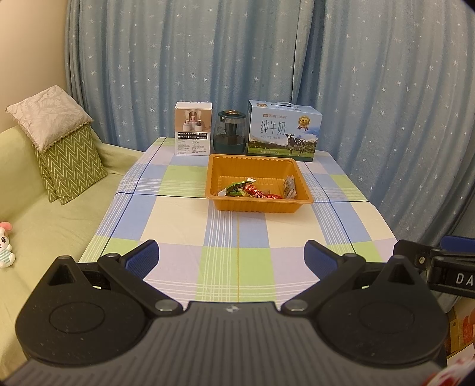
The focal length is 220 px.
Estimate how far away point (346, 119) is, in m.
0.910
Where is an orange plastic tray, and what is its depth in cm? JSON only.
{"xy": [269, 172], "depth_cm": 70.5}
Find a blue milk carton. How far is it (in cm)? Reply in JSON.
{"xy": [282, 129], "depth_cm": 79.1}
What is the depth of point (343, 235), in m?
0.525
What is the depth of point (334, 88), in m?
0.860
